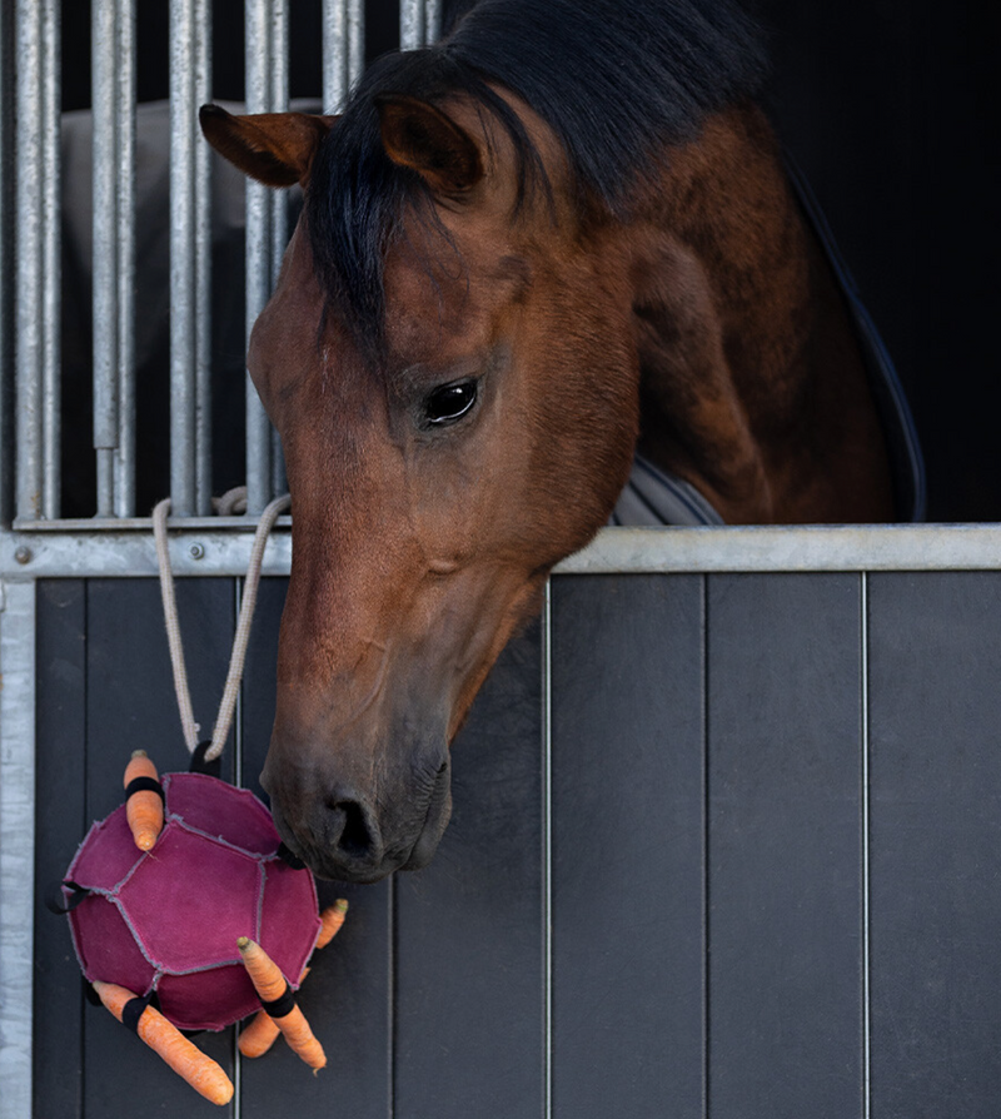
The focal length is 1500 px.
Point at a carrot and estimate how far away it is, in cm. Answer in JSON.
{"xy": [264, 1020], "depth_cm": 125.8}
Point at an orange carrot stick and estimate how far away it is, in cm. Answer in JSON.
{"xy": [172, 1045], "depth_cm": 116.9}
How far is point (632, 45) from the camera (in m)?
1.284
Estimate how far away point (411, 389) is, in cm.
112.2
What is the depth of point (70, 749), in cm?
141.5
